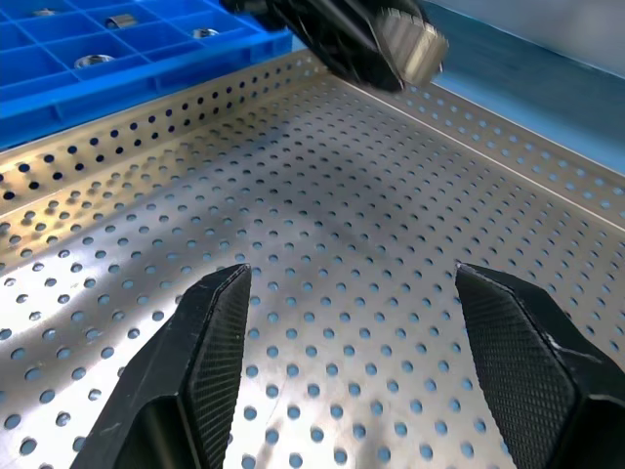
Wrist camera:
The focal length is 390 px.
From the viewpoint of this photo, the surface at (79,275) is 0.23 metres away.
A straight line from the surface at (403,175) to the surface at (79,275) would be 0.26 metres long.
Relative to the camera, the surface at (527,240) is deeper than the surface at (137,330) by 0.09 metres.
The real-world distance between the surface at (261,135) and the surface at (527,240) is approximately 0.24 metres.
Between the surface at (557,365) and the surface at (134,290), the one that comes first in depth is the surface at (557,365).
